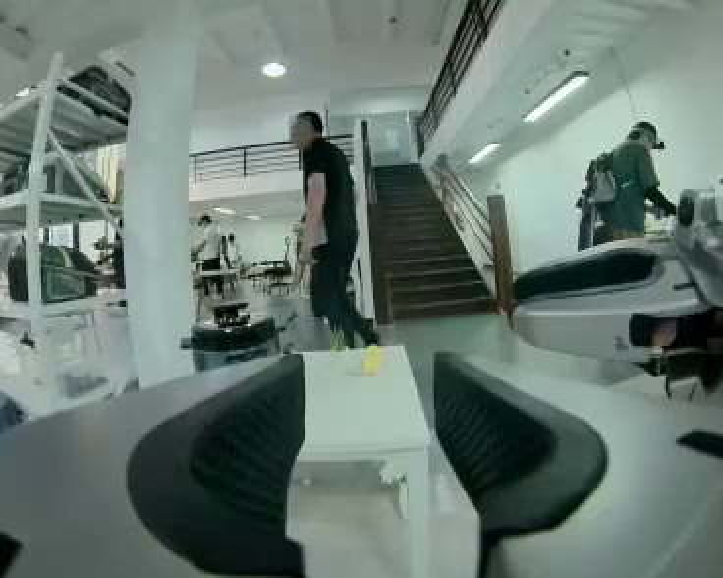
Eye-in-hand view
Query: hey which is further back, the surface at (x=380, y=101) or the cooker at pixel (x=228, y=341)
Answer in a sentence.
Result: The surface at (x=380, y=101) is the farther one.
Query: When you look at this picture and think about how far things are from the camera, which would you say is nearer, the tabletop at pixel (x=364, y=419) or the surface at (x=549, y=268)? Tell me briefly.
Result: the surface at (x=549, y=268)
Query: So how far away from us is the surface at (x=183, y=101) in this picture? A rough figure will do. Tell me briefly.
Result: About 122 centimetres from the camera.
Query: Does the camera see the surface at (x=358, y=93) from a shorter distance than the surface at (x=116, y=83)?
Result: No
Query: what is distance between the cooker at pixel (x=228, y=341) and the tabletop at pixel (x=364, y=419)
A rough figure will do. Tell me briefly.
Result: About 40 centimetres, straight-line.
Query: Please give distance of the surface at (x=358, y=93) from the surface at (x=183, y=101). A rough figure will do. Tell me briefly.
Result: Roughly 667 centimetres in a straight line.
